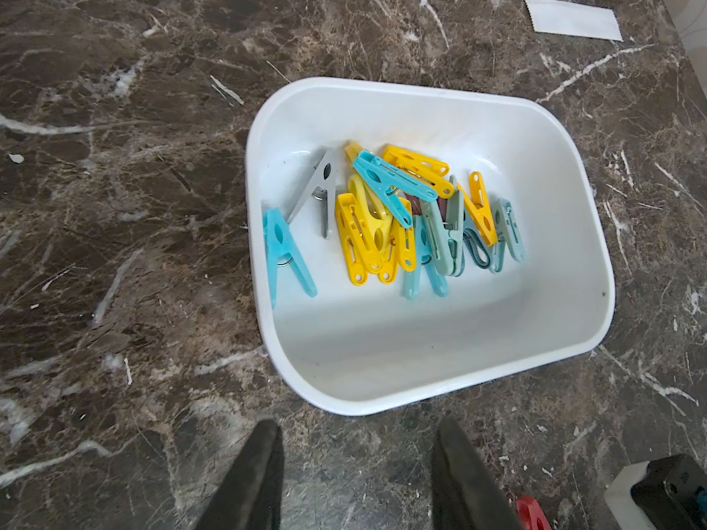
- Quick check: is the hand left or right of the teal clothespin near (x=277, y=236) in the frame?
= right
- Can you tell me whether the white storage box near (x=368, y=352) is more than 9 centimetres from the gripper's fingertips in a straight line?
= Yep
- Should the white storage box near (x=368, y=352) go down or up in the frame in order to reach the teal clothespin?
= up
